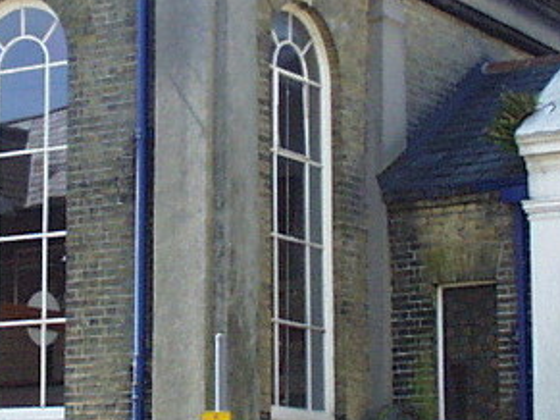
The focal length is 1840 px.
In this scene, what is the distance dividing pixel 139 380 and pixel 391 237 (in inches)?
130

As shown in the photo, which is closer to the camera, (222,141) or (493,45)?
(222,141)

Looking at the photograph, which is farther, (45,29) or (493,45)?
(493,45)

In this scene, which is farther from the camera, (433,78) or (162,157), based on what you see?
(433,78)

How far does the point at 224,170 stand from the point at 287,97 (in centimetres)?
184

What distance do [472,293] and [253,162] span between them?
8.97 feet

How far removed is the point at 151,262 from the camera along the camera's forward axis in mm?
14546

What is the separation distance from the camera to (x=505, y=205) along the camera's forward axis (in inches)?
625

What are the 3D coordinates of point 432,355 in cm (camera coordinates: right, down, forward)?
(134, 129, 1631)

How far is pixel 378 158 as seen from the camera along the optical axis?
1682 centimetres

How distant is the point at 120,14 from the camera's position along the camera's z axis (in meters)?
15.1

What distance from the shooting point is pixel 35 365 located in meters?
15.3

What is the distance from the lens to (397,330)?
16.5 metres

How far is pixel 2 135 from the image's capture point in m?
15.8

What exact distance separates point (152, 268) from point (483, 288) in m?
3.30

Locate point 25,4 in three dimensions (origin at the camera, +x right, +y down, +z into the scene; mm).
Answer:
(-2191, -1767, 15848)

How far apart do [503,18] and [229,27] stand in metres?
5.34

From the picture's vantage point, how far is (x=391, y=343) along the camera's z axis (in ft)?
54.0

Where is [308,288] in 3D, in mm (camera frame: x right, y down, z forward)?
(251, 681, 16068)

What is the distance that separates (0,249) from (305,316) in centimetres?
268

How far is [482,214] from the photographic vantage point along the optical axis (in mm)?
16035
